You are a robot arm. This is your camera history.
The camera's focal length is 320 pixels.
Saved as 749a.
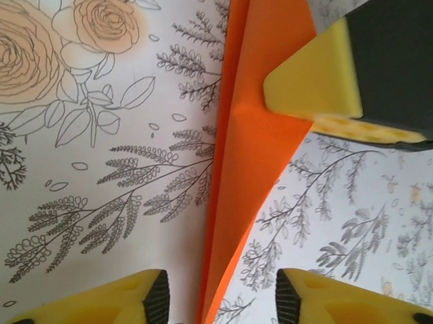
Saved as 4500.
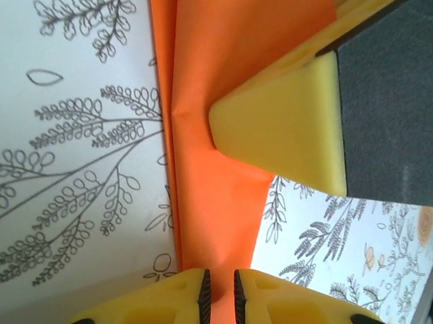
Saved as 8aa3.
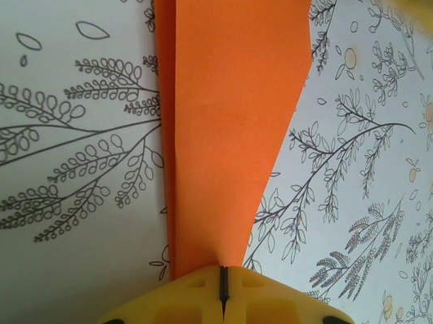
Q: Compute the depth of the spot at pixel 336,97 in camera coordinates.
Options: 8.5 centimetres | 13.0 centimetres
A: 13.0 centimetres
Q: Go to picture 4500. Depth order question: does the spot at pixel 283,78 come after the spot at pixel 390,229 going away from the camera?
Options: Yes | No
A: No
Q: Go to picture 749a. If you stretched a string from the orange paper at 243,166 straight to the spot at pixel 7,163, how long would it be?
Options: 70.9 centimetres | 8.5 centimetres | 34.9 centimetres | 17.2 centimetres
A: 8.5 centimetres
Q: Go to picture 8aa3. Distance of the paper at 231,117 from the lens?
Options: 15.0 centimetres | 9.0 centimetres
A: 9.0 centimetres
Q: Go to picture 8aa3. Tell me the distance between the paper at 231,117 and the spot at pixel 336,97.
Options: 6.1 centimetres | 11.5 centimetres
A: 6.1 centimetres
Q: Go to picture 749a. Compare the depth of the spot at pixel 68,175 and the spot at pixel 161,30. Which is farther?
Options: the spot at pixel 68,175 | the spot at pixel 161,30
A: the spot at pixel 161,30
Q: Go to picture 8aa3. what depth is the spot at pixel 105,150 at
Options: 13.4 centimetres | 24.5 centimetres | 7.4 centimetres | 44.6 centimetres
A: 7.4 centimetres
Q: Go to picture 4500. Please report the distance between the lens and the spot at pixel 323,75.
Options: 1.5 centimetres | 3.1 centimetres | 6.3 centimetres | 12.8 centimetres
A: 6.3 centimetres
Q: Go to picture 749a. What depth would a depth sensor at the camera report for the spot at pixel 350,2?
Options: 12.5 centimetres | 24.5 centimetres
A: 24.5 centimetres
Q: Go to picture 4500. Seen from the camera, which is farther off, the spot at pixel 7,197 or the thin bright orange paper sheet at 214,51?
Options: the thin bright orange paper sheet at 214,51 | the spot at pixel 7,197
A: the thin bright orange paper sheet at 214,51
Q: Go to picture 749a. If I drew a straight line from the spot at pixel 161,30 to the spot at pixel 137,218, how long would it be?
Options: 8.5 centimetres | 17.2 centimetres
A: 8.5 centimetres
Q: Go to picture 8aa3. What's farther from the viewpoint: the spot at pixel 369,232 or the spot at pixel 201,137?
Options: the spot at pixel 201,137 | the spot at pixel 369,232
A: the spot at pixel 369,232
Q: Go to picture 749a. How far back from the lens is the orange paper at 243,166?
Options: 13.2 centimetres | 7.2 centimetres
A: 13.2 centimetres
